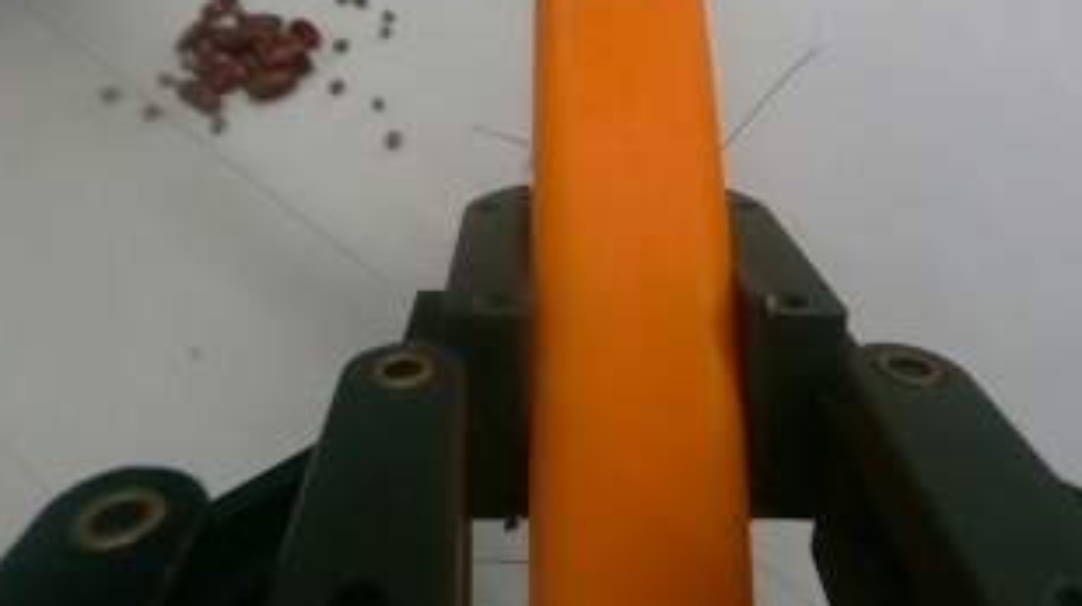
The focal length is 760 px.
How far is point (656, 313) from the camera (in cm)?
8.4
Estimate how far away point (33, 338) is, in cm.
20.2
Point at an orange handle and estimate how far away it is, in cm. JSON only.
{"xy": [639, 499], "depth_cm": 7.6}
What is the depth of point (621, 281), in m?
0.086
